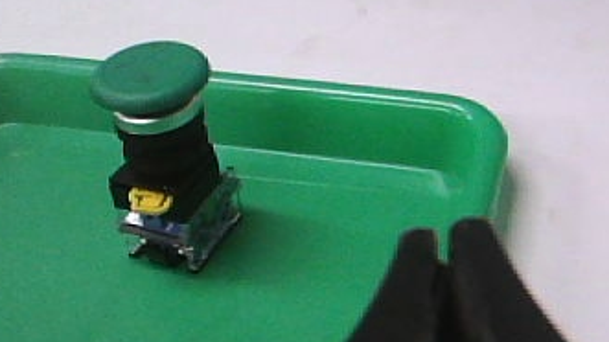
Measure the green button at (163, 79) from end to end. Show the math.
True size ≈ 3.7 cm
Edges: (92, 79), (206, 79)
Size in the image = 206 − 92 = 114 px
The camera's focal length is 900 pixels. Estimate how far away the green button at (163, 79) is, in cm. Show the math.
Depth = focal length × true size / size in the image = 900 × 3.7 / 114 = 29.2 cm
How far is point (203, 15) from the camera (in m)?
0.489
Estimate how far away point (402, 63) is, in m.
0.447
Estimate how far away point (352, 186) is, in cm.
36.9
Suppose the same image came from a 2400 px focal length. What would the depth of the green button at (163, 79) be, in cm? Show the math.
Depth = focal length × true size / size in the image = 2400 × 3.7 / 114 = 77.9 cm
